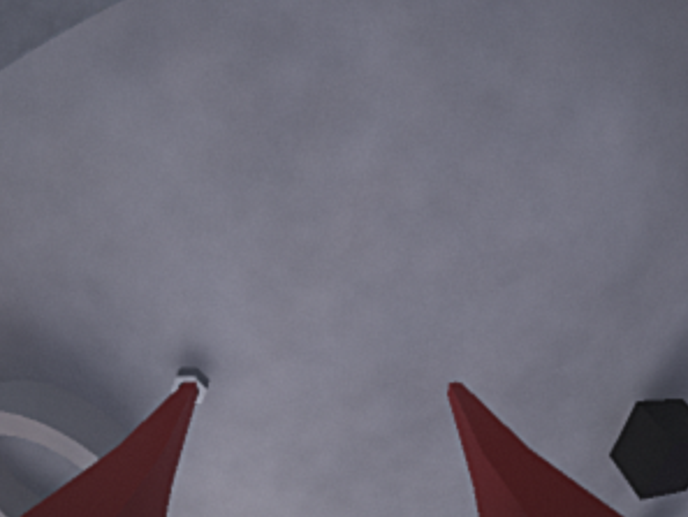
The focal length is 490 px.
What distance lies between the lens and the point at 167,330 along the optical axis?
17.5 centimetres

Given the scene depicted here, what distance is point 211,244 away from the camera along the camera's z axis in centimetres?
16.4

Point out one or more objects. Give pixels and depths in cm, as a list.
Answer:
- block [663, 448]: 18.2 cm
- nut [193, 376]: 17.5 cm

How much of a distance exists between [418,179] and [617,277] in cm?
9.8

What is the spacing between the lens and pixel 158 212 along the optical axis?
0.16 metres

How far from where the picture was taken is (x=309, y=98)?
150mm

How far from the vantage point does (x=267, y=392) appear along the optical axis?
0.19 m

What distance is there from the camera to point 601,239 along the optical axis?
175 millimetres

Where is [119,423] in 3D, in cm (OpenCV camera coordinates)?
(-9.7, 7.3, 18.9)

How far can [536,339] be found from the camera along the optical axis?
18.9cm

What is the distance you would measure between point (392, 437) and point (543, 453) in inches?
3.14

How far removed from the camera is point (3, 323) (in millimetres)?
169

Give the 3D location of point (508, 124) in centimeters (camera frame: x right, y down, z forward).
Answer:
(5.7, -4.6, 15.7)
